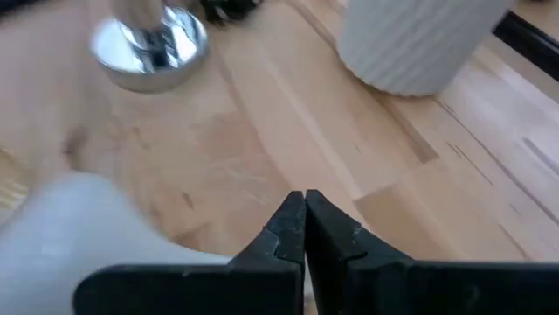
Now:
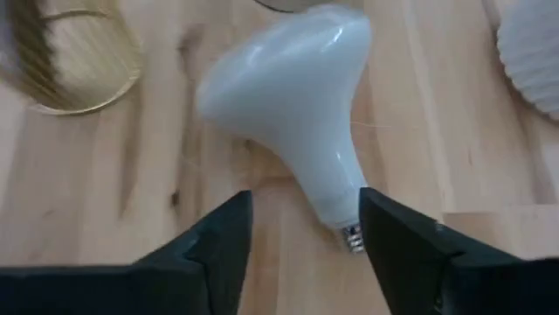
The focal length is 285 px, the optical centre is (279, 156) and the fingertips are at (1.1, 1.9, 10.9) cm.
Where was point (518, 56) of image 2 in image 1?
[357, 59]
